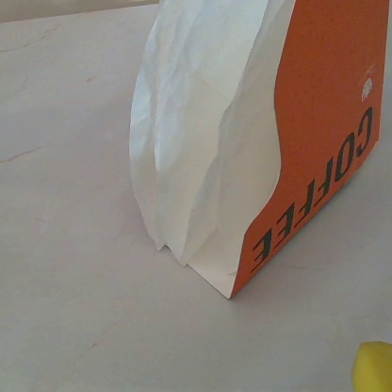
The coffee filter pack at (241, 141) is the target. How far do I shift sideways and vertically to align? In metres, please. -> Needs 0.025 metres to the right and 0.040 metres up to point at the coffee filter pack at (241, 141).
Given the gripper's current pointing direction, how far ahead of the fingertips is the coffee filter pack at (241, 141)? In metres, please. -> The coffee filter pack at (241, 141) is 0.061 metres ahead.
